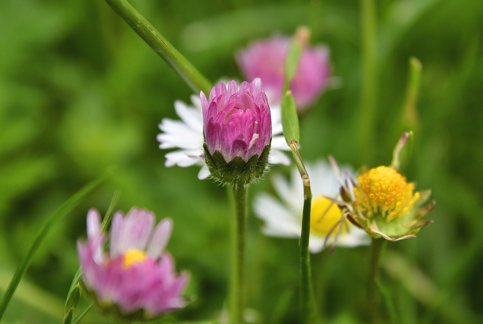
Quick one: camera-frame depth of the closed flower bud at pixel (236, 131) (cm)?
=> 8.6 cm
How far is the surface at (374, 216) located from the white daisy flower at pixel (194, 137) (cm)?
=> 2.7 cm
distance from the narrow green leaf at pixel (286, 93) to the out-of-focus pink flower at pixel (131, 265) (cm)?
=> 2.9 cm
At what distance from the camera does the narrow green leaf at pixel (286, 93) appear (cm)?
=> 9.3 cm
